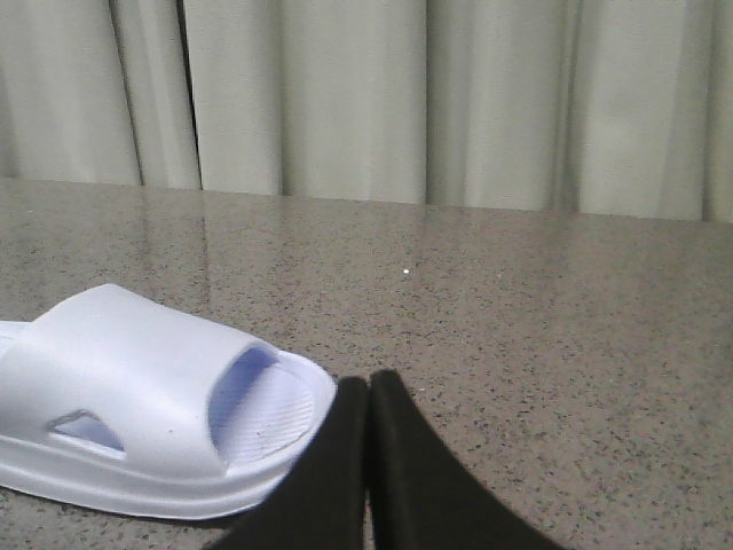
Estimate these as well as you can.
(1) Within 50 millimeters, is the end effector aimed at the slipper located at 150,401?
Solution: No
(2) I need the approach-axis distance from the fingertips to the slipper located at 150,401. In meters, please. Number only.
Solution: 0.080
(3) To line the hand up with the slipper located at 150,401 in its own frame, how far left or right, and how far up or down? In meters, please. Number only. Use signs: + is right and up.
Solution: (-0.081, -0.050)
